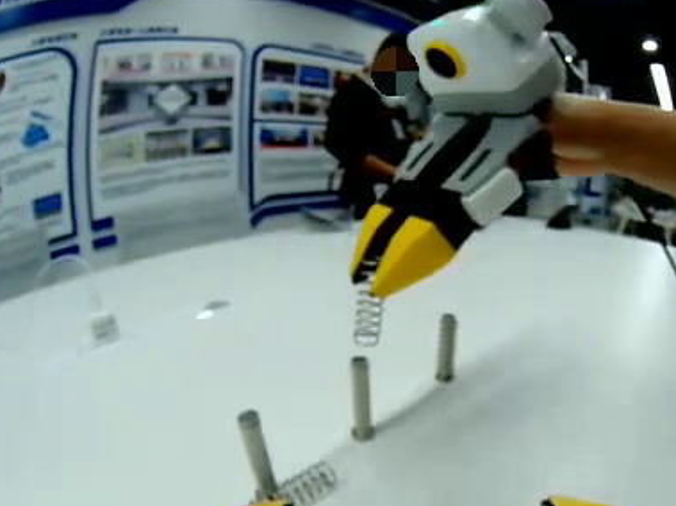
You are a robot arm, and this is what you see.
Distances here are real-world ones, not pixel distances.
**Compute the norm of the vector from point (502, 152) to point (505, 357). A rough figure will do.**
I get 0.2m.

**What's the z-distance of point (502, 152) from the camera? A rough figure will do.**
Estimated at 0.2m.

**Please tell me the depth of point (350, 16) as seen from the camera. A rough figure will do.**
I'd say 2.5m.

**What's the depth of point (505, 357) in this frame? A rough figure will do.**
About 0.3m from the camera.

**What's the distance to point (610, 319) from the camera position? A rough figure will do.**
0.4m from the camera.

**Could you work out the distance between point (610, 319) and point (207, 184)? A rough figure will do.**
~2.2m

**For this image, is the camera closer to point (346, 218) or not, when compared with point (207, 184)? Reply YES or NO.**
YES

